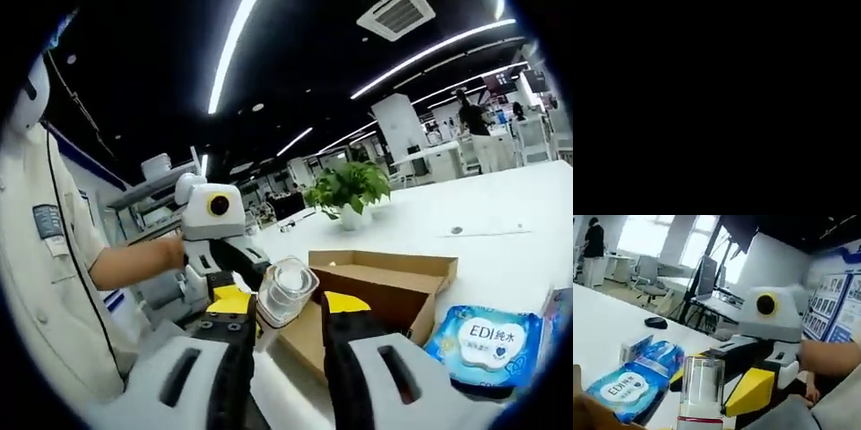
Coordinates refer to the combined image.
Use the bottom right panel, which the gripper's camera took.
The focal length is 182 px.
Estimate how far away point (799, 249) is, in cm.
329.3
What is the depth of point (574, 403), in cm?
19.9
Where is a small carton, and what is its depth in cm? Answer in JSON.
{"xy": [634, 348], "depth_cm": 43.7}
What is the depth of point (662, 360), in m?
0.432
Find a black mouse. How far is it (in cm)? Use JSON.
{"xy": [656, 322], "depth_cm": 71.8}
